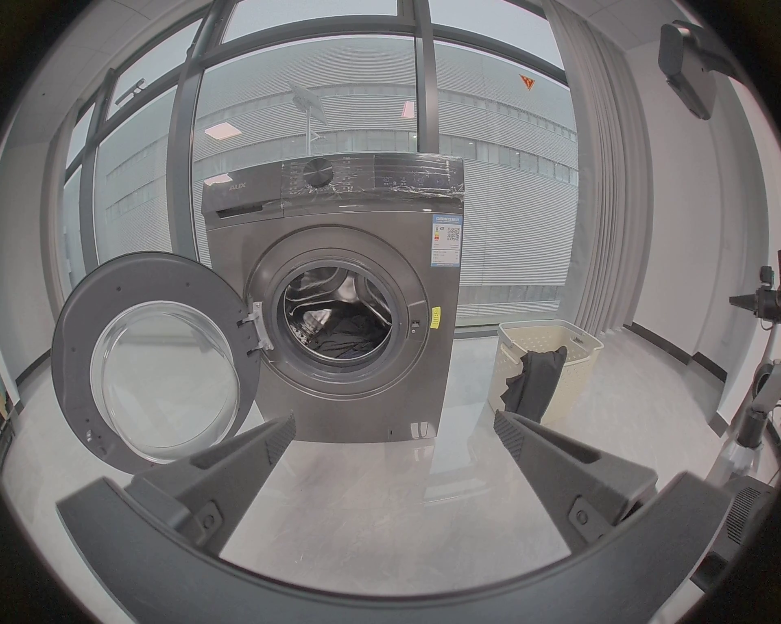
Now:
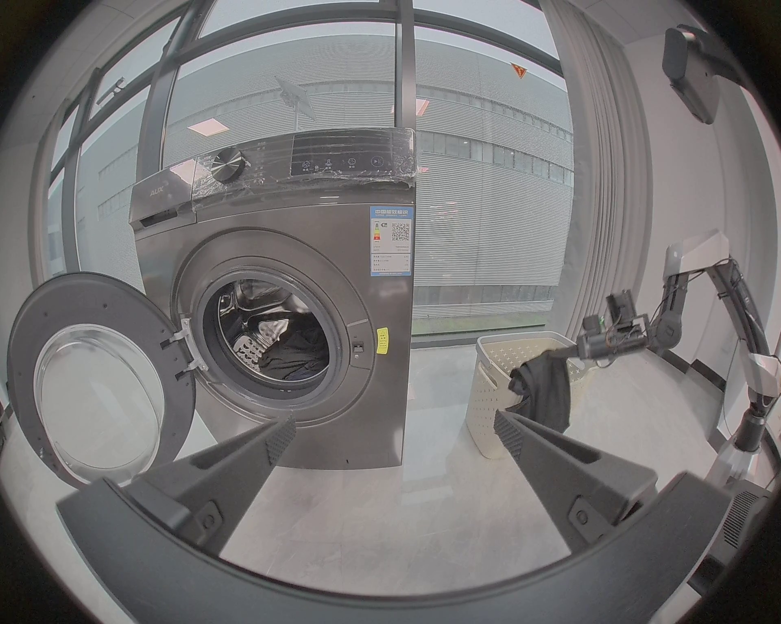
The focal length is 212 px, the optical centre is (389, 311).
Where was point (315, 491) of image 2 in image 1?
[360, 463]
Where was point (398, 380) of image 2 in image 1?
[444, 351]
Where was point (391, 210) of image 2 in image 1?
[448, 218]
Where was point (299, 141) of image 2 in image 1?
[378, 160]
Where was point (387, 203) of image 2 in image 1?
[444, 212]
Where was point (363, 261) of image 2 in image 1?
[425, 254]
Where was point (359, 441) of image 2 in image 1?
[404, 411]
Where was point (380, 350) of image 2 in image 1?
[433, 325]
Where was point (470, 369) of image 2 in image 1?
[488, 357]
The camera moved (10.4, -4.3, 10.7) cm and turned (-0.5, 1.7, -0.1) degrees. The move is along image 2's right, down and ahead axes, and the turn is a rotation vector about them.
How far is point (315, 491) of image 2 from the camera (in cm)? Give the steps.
Match in image 1: (360, 463)
Lens distortion: too large to triangulate
Depth by eye ~ 48.4 cm
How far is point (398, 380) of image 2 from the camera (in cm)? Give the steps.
Match in image 1: (444, 351)
Lens distortion: small
With the camera's turn undone = (444, 351) rotated by (0.5, -1.7, 0.1) degrees = (437, 349)
Parallax in x = 437 - 398 = 39 px
Pixels from centre = 437 - 389 = 48 px
Depth = (focal length * move right - pixels from centre * move ahead) / parallax = (212 * 10.4 - 48 * 10.7) / 39 = (2204.8 - 513.6) / 39 = 1691.2 / 39 = 43.4 cm
